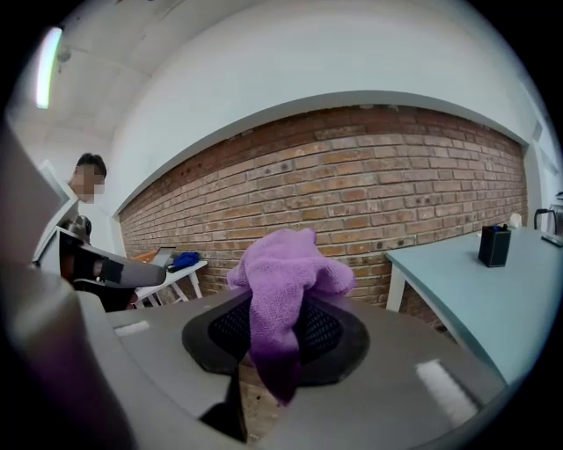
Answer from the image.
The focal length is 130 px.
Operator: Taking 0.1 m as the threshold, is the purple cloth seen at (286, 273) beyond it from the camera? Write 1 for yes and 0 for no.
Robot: 0
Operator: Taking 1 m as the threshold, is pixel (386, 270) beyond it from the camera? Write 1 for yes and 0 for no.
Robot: 0
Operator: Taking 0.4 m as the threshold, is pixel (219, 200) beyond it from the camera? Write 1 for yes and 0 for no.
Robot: 1
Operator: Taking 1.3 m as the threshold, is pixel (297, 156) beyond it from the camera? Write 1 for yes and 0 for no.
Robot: 0
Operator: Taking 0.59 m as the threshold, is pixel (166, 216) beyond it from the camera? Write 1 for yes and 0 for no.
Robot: 1
